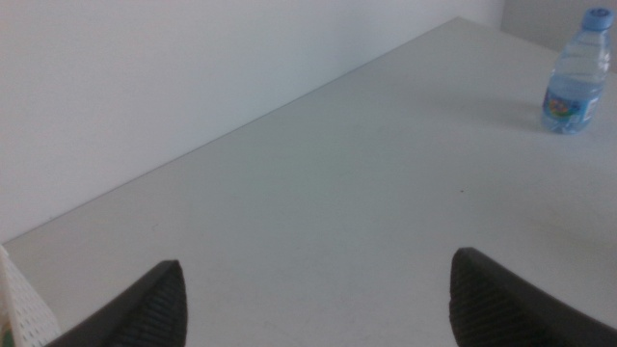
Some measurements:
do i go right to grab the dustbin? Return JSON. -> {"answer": false}
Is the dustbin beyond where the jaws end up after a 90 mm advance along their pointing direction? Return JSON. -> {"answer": true}
